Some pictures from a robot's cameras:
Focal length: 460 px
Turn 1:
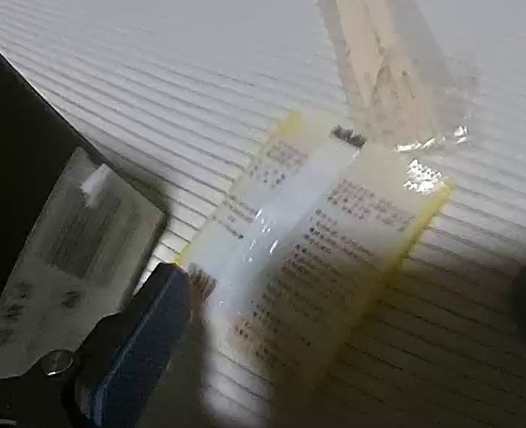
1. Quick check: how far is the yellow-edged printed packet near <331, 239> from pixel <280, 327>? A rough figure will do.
3 centimeters
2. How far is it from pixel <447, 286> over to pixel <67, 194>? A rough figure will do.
10 centimeters
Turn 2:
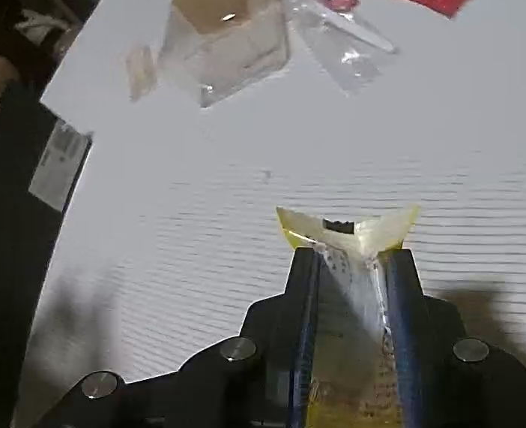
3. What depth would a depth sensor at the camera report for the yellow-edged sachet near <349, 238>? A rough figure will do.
13 centimeters
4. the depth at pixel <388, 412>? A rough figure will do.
10 centimeters
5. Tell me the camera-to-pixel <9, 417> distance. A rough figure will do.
37 centimeters
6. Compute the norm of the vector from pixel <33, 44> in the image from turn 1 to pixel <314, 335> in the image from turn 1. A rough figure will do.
21 centimeters
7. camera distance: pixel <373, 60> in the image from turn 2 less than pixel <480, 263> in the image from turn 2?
no
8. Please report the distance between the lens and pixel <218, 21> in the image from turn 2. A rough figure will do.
42 centimeters
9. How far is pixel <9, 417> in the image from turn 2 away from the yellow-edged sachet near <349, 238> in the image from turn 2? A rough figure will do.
41 centimeters
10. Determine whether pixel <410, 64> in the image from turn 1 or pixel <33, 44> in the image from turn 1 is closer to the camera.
pixel <410, 64> in the image from turn 1
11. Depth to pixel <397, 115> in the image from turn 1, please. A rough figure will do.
14 centimeters
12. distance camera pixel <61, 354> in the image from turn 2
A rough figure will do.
37 centimeters
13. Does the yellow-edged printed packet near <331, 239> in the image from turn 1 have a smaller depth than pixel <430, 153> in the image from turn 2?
yes
